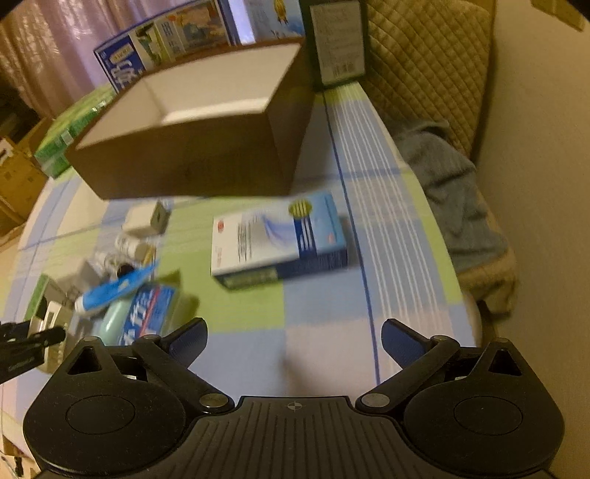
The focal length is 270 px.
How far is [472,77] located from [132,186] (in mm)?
804

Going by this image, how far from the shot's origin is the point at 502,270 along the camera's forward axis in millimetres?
531

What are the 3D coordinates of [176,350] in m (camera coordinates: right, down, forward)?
(-0.046, 0.037, 0.096)

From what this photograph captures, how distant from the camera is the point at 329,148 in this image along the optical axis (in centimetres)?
34.9

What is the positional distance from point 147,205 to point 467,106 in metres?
0.790

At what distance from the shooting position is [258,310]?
249 mm

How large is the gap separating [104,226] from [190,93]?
0.982ft

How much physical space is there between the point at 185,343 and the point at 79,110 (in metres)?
0.727

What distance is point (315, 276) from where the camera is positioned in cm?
25.8

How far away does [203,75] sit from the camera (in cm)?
40.6

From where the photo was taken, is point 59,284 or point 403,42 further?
point 403,42

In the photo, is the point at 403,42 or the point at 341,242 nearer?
the point at 341,242

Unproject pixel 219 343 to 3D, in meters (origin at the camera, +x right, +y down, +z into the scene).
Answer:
(-0.068, 0.082, 0.238)

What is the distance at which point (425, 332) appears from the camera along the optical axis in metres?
0.211

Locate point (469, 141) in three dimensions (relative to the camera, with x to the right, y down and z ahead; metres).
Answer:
(0.524, -0.340, 0.656)

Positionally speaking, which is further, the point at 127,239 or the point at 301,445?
the point at 127,239

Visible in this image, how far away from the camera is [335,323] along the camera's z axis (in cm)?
23.1

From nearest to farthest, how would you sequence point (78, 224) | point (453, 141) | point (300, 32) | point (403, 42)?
point (300, 32) < point (78, 224) < point (403, 42) < point (453, 141)

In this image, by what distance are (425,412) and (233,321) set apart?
8.54 inches

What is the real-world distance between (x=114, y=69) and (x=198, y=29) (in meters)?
0.201

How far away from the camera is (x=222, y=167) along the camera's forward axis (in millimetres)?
286

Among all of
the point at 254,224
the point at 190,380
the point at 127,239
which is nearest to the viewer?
the point at 190,380

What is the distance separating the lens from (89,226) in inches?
14.36
